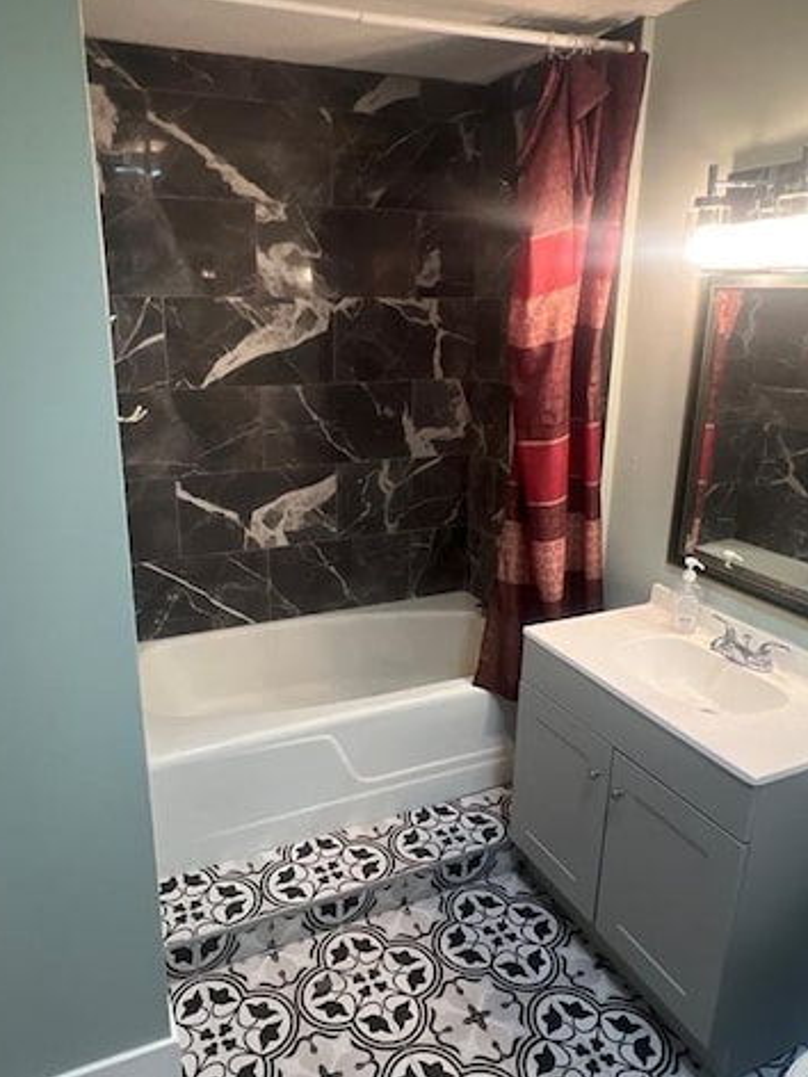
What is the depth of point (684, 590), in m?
2.08
